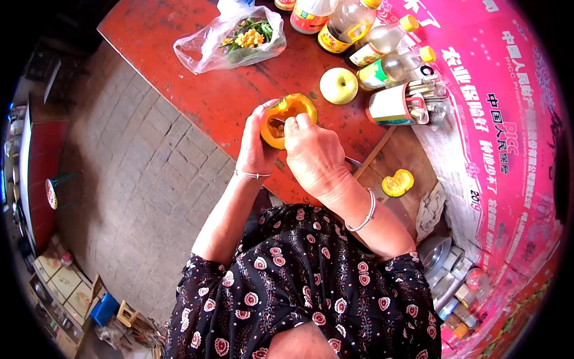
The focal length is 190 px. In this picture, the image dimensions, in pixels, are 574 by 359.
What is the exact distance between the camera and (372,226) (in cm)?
23.7

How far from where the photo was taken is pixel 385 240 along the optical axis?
236 mm

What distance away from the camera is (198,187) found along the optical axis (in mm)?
1184

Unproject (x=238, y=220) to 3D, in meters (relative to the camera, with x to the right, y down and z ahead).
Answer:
(-0.080, 0.070, 0.296)

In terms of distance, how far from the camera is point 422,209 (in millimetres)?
560

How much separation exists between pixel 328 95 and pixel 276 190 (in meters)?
0.258

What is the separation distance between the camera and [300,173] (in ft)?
0.730

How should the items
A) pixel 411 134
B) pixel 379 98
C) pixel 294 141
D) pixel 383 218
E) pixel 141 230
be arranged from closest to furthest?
pixel 294 141
pixel 383 218
pixel 379 98
pixel 411 134
pixel 141 230

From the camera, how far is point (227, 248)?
289 mm

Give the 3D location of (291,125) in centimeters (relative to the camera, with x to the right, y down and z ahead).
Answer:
(0.6, -6.8, 23.5)

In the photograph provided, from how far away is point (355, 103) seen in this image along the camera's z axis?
0.440m

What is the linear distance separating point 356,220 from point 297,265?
10.2 centimetres

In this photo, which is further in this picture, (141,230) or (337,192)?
(141,230)

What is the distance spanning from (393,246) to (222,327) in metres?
0.258

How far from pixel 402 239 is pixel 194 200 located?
1.283 m

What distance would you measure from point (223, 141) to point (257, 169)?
0.587 feet

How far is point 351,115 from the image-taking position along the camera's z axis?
1.468 feet

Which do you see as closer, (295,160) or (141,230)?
(295,160)

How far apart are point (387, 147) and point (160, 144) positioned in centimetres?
133.0

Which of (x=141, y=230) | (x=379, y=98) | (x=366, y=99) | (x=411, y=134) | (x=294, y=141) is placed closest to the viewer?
(x=294, y=141)

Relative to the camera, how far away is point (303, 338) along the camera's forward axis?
0.133 m

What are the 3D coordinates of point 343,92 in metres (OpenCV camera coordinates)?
(0.123, -0.188, 0.358)

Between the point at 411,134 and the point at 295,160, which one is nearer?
the point at 295,160
